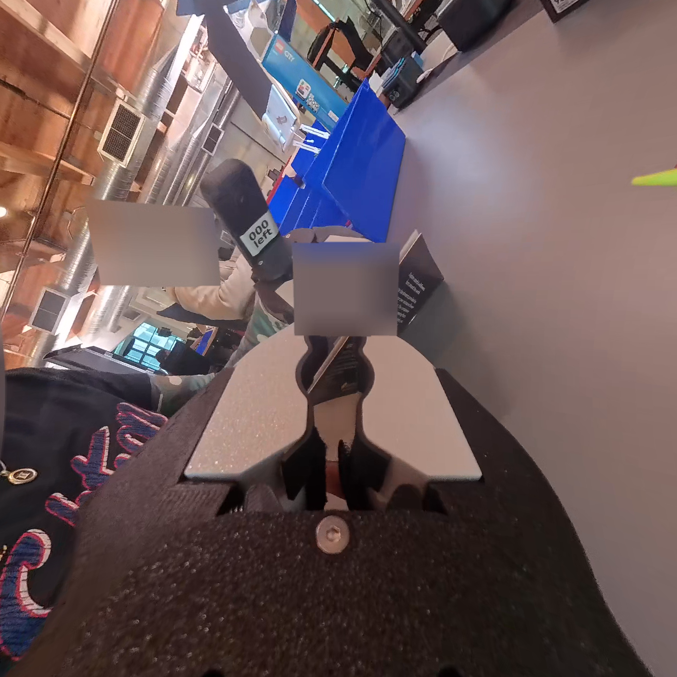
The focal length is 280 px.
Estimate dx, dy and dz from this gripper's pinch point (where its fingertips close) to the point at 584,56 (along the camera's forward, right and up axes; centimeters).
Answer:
(6.3, 18.2, 19.8)

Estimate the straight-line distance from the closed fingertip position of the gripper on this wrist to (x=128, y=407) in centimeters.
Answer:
34.3

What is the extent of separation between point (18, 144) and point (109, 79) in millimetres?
1280

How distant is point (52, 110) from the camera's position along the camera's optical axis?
11.052 feet

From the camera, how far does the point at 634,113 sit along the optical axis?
15.5 cm

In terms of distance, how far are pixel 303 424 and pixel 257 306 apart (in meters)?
0.355

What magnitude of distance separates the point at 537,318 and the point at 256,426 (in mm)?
150

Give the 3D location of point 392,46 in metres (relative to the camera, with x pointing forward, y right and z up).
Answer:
(0.545, 0.105, 0.560)

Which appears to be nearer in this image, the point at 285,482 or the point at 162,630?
the point at 162,630

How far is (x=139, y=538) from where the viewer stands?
52 millimetres

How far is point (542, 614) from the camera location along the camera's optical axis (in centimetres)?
4.2

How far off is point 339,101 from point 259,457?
0.937 meters

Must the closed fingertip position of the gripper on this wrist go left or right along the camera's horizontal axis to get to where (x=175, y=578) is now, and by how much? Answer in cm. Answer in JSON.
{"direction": "left", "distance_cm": 2.4}

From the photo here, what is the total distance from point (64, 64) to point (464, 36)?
198.55 inches

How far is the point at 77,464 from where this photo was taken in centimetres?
26.6

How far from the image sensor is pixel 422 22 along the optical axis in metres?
1.947

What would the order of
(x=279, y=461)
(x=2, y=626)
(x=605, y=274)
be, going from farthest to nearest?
(x=2, y=626) → (x=605, y=274) → (x=279, y=461)

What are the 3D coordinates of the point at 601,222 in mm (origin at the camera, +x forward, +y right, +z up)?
(143, 133, 58)

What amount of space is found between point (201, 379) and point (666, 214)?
51.5cm

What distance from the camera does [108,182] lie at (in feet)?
12.543

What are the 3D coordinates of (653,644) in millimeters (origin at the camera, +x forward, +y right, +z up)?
(79, 88, -85)

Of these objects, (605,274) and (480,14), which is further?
(480,14)

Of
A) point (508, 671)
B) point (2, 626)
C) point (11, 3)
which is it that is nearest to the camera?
point (508, 671)

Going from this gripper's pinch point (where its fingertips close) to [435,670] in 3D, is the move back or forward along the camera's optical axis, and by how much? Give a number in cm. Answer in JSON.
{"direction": "back", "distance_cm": 10.8}

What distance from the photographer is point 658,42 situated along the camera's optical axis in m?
0.163

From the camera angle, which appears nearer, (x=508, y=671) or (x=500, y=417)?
(x=508, y=671)

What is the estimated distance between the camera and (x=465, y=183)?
26.4 centimetres
